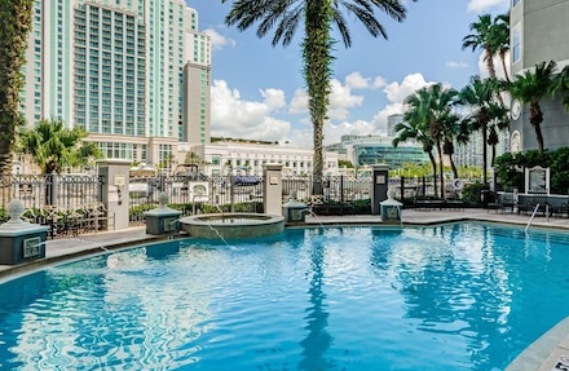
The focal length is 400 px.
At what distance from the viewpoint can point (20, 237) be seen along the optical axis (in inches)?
331

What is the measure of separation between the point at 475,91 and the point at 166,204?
18.6m

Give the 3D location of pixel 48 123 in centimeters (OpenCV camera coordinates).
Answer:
(-1375, -368, 2432)

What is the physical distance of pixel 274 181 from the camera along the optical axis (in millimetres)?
16109

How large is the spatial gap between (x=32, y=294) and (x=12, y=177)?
5.84 meters

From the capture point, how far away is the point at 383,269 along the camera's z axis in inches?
344

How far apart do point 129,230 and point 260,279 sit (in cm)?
705

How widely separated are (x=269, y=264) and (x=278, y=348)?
434 cm

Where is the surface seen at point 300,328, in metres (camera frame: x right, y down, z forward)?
(0.25, 2.00, 5.57)

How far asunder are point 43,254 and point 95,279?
1823 millimetres

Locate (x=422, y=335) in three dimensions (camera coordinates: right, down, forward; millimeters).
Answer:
(1858, 2004, 5215)

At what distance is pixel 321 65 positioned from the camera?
17223mm

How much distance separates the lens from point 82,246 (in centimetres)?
1049

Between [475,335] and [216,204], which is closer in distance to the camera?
[475,335]

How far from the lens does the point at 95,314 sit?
624 cm

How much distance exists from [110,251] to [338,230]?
24.4 ft

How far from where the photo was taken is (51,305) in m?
6.73

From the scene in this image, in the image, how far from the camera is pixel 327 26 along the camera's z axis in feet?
56.5

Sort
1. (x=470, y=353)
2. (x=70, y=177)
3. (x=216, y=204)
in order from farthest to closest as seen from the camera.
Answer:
(x=216, y=204), (x=70, y=177), (x=470, y=353)

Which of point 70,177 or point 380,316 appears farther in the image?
point 70,177

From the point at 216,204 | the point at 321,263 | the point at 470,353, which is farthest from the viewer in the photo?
the point at 216,204

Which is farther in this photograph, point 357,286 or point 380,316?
point 357,286

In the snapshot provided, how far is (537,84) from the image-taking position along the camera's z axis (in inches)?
689
